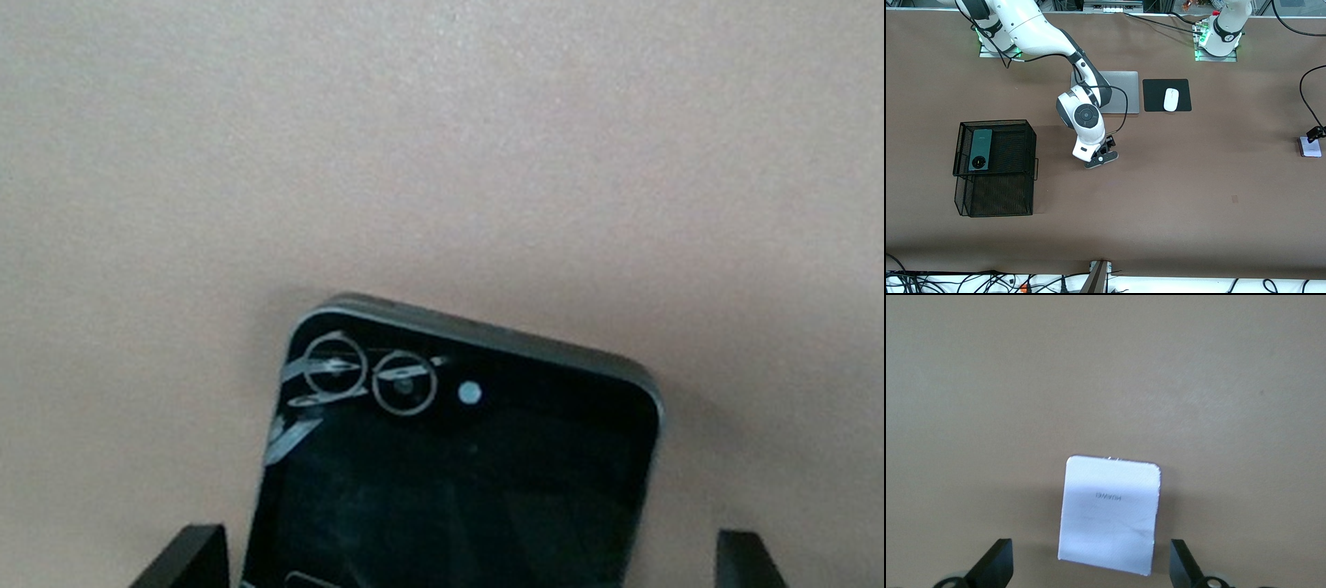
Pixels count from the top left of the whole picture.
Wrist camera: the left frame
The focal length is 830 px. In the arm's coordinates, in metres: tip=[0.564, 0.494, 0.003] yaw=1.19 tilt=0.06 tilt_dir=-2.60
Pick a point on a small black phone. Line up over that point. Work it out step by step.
Small black phone: at (442, 532)
Spot straight below the gripper: (478, 550)
Gap right in the image ~ -0.007 m
Gap up in the image ~ 0.007 m
Image right, in the arm's axes = (cos(yaw), sin(yaw)) = (cos(1.19), sin(1.19)) = (0.372, 0.928)
Image up, in the arm's axes = (-sin(yaw), cos(yaw)) = (-0.928, 0.372)
Move = gap right * image right + gap up * image up = -0.007 * (0.372, 0.928) + 0.007 * (-0.928, 0.372) = (-0.009, -0.004) m
New position = tip + move = (0.564, 0.494) + (-0.009, -0.004) = (0.555, 0.490) m
Length of the move = sqrt((-0.009)**2 + (-0.004)**2) = 0.010 m
Lined up already (within 0.02 m)? 0.010 < 0.02, so yes
